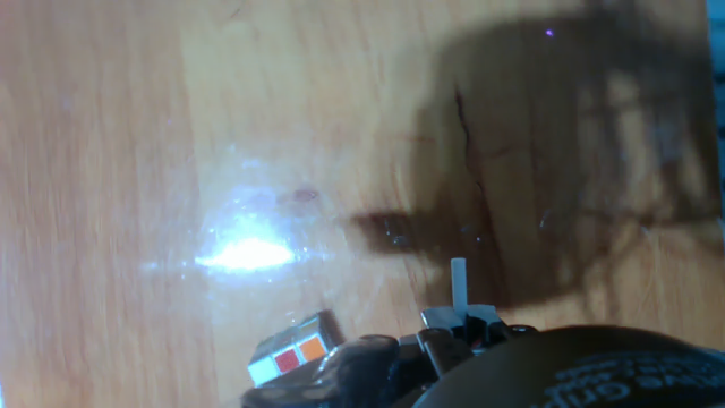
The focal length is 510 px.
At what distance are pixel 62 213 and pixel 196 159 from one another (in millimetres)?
109

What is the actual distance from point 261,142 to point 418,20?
161 mm

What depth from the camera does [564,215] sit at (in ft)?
1.423

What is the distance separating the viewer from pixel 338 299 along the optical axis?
0.418 metres

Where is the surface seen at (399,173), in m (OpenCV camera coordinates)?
(0.024, -0.027, 0.420)

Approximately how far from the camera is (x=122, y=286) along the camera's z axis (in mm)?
403

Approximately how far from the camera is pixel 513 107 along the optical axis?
42.7cm

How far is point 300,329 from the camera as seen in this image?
39.3 cm

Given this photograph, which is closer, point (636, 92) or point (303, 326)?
point (303, 326)

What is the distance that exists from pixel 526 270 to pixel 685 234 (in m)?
0.144

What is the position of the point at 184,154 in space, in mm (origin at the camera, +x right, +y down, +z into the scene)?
(-146, -41, 405)

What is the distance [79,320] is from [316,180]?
21.3 cm

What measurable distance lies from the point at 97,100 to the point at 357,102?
20.1 cm

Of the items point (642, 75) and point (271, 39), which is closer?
point (271, 39)

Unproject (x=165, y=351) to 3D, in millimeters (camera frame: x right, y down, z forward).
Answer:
(-161, 114, 407)

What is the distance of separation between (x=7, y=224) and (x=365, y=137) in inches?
11.19

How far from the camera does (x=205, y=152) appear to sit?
0.406 metres

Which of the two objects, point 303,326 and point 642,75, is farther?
point 642,75

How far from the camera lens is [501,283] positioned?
430mm

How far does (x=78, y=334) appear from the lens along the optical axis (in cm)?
40.1

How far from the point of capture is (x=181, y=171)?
1.329 feet
